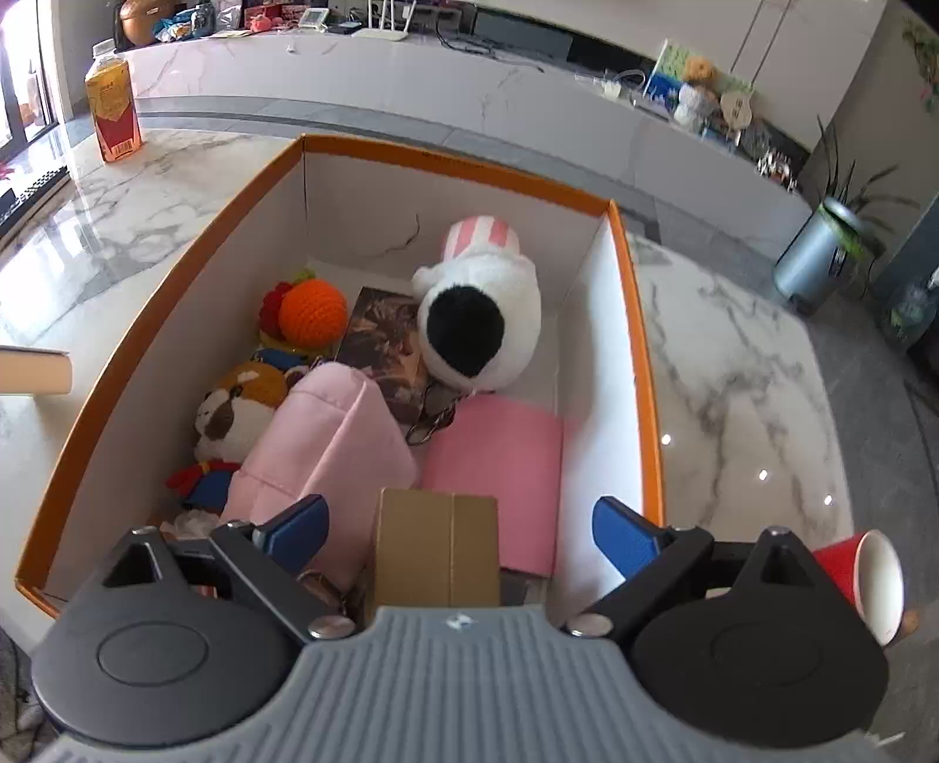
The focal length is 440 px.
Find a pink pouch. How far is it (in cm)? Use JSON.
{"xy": [334, 441], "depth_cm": 16.2}
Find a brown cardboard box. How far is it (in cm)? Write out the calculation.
Pixel: (435, 542)
Endpoints: (374, 554), (497, 554)
Span in the image = 497 - 374 = 123 px
True span ~ 3.5 cm
Depth = focal length * true span / span in the image = 440 * 3.5 / 123 = 12.5 cm
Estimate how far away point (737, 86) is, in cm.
112.5
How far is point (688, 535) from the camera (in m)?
0.084
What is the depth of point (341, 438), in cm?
16.3
